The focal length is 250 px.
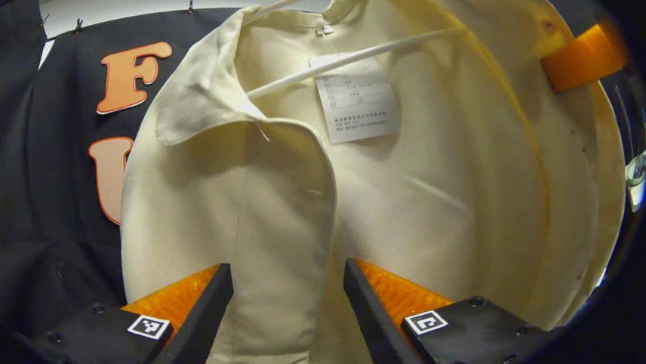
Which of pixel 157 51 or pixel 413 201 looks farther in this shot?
pixel 157 51

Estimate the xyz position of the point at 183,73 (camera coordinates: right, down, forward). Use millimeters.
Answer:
(-103, -91, 141)

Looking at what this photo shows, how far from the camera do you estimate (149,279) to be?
122 mm

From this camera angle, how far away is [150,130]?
0.154 metres

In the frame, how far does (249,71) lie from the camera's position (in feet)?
0.520

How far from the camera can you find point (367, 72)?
145 mm

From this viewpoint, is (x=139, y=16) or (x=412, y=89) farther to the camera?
(x=139, y=16)

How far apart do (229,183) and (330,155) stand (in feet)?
0.221

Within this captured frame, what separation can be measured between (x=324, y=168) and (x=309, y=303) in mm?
93

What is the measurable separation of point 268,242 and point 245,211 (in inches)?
1.01

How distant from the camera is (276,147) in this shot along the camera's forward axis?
143 mm

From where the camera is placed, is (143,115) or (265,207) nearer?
(265,207)

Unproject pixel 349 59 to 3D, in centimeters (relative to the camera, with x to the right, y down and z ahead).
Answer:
(2.1, -9.2, 14.2)

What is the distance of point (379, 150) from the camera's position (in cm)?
13.6

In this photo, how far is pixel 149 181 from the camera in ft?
0.464

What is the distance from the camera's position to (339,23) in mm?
179

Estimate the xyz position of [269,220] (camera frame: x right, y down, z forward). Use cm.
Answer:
(-3.2, 2.7, 14.2)

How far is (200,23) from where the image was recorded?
66.6 cm

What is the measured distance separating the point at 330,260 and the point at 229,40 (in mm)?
180

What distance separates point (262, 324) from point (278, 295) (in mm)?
27

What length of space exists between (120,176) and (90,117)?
260 mm
